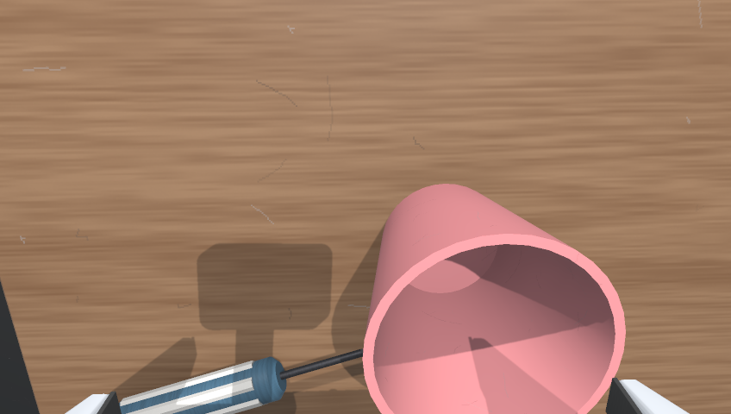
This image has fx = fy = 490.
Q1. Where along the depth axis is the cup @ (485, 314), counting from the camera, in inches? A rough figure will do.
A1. Estimated at 8 inches.

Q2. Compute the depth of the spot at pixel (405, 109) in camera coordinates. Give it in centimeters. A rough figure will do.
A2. It's about 20 centimeters away.

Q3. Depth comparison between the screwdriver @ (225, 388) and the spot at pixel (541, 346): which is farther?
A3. The screwdriver @ (225, 388), it's more distant.

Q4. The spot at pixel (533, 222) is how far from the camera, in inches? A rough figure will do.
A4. Depth: 8 inches.

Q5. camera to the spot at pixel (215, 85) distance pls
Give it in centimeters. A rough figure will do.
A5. The spot at pixel (215, 85) sits about 19 centimeters away.

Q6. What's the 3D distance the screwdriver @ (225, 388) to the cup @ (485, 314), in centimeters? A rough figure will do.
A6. Roughly 12 centimeters in a straight line.

